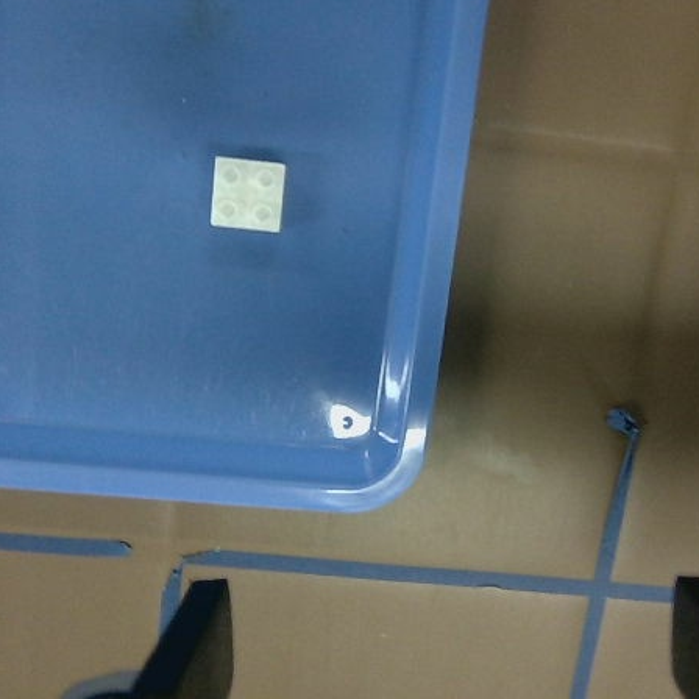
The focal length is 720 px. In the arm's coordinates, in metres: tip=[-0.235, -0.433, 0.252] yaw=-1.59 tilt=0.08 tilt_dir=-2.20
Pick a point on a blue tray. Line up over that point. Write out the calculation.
Blue tray: at (99, 340)
Spot straight below the gripper: (397, 371)
Error right in the picture ≈ -0.153 m
Error up in the picture ≈ 0.020 m
Picture right, in the arm's axes = (cos(yaw), sin(yaw)) = (cos(-1.59), sin(-1.59)) = (-0.019, -1.000)
Picture up, in the arm's axes = (-sin(yaw), cos(yaw)) = (1.000, -0.019)
Move = error right · picture right + error up · picture up = -0.153 · (-0.019, -1.000) + 0.020 · (1.000, -0.019) = (0.023, 0.153) m
Target = tip + move = (-0.235, -0.433) + (0.023, 0.153) = (-0.212, -0.280) m
Length of the move = √(0.023² + 0.153²) = 0.155 m
Lined up to begin with (within 0.02 m)? 0.155 ≥ 0.02, so no
